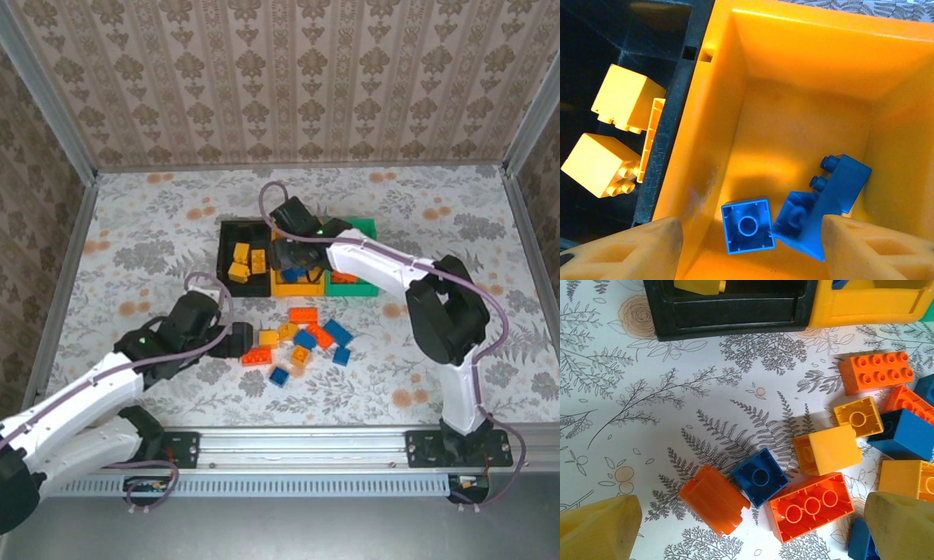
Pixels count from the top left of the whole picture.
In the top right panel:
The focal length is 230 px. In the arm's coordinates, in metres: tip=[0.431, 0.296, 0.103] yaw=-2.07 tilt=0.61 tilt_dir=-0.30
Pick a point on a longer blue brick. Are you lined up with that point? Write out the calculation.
Longer blue brick: pixel (840, 180)
Going straight down, the gripper lands at: (763, 207)
Gap right in the image ≈ 0.049 m
Gap up in the image ≈ 0.017 m
Image right, in the arm's axes = (cos(yaw), sin(yaw)) = (cos(-2.07), sin(-2.07)) = (-0.479, -0.878)
Image up, in the arm's axes = (-sin(yaw), cos(yaw)) = (0.878, -0.479)
Move = gap right × image right + gap up × image up = 0.049 × (-0.479, -0.878) + 0.017 × (0.878, -0.479) = (-0.009, -0.051) m
New position = tip + move = (0.431, 0.296) + (-0.009, -0.051) = (0.422, 0.245) m
Distance to move = √((-0.009)² + (-0.051)²) = 0.052 m
Lined up (within 0.02 m)? 0.052 ≥ 0.02, so no
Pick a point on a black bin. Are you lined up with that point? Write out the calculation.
Black bin: pixel (677, 111)
Going straight down, the gripper lands at: (763, 207)
Gap right in the image ≈ -0.035 m
Gap up in the image ≈ 0.052 m
Image right, in the arm's axes = (cos(yaw), sin(yaw)) = (cos(-2.07), sin(-2.07)) = (-0.479, -0.878)
Image up, in the arm's axes = (-sin(yaw), cos(yaw)) = (0.878, -0.479)
Move = gap right × image right + gap up × image up = -0.035 × (-0.479, -0.878) + 0.052 × (0.878, -0.479) = (0.062, 0.006) m
New position = tip + move = (0.431, 0.296) + (0.062, 0.006) = (0.493, 0.302) m
Distance to move = √(0.062² + 0.006²) = 0.062 m
Lined up (within 0.02 m)? 0.062 ≥ 0.02, so no
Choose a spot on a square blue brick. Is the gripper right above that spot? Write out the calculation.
Square blue brick: pixel (747, 225)
Going straight down, the gripper lands at: (763, 207)
Gap right in the image ≈ -0.011 m
Gap up in the image ≈ -0.012 m
Image right, in the arm's axes = (cos(yaw), sin(yaw)) = (cos(-2.07), sin(-2.07)) = (-0.479, -0.878)
Image up, in the arm's axes = (-sin(yaw), cos(yaw)) = (0.878, -0.479)
Move = gap right × image right + gap up × image up = -0.011 × (-0.479, -0.878) + (-0.012) × (0.878, -0.479) = (-0.005, 0.015) m
New position = tip + move = (0.431, 0.296) + (-0.005, 0.015) = (0.426, 0.311) m
Distance to move = √((-0.005)² + 0.015²) = 0.016 m
Lined up (within 0.02 m)? 0.016 < 0.02, so yes
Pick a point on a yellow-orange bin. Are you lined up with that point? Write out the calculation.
Yellow-orange bin: pixel (805, 58)
Going straight down, the gripper lands at: (763, 207)
Gap right in the image ≈ 0.031 m
Gap up in the image ≈ 0.090 m
Image right, in the arm's axes = (cos(yaw), sin(yaw)) = (cos(-2.07), sin(-2.07)) = (-0.479, -0.878)
Image up, in the arm's axes = (-sin(yaw), cos(yaw)) = (0.878, -0.479)
Move = gap right × image right + gap up × image up = 0.031 × (-0.479, -0.878) + 0.090 × (0.878, -0.479) = (0.064, -0.070) m
New position = tip + move = (0.431, 0.296) + (0.064, -0.070) = (0.495, 0.226) m
Distance to move = √(0.064² + (-0.070)²) = 0.095 m
Lined up (within 0.02 m)? 0.095 ≥ 0.02, so no
